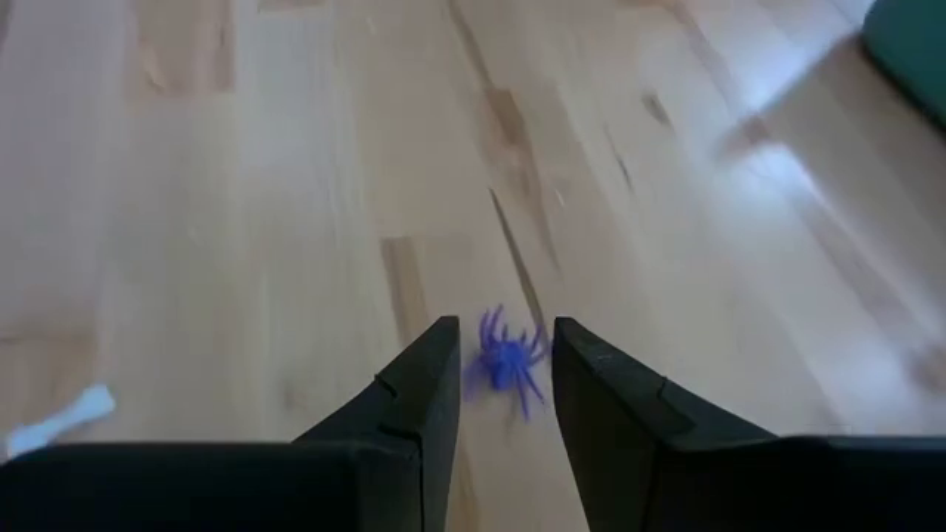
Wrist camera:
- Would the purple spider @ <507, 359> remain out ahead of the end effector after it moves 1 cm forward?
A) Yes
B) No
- A
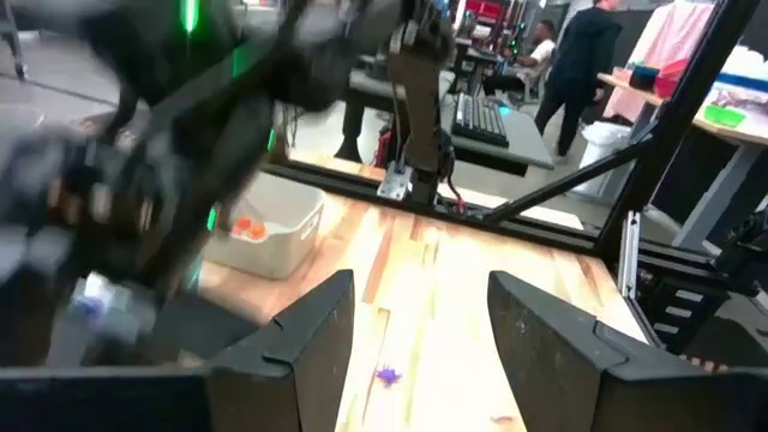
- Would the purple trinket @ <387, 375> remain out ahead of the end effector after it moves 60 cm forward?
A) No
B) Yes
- A
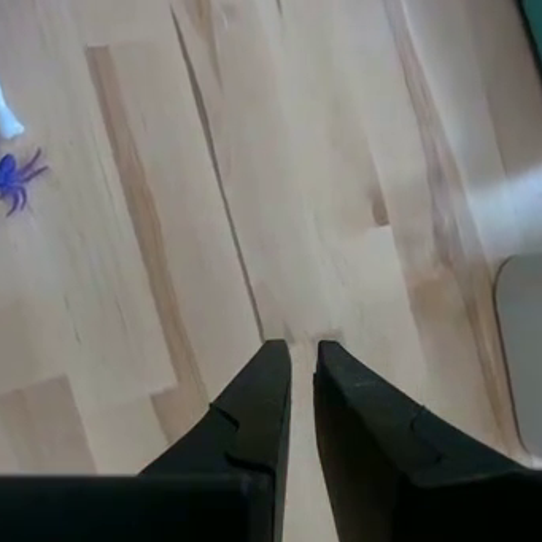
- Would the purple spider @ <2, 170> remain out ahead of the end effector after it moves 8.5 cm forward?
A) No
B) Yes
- B
